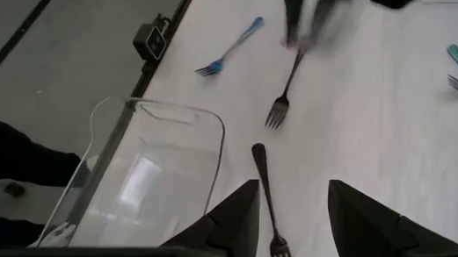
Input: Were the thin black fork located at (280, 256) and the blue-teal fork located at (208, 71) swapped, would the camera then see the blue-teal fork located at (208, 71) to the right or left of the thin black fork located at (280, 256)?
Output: right
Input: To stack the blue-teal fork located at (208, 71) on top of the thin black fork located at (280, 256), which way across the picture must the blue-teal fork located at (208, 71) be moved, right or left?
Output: right
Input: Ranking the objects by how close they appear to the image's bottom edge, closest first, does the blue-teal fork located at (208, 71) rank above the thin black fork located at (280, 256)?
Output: no
